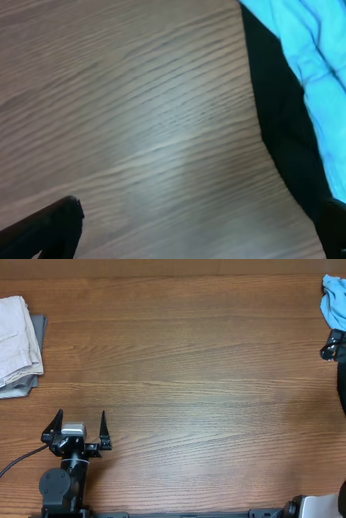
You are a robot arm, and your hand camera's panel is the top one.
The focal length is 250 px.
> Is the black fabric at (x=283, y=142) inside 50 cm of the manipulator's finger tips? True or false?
true
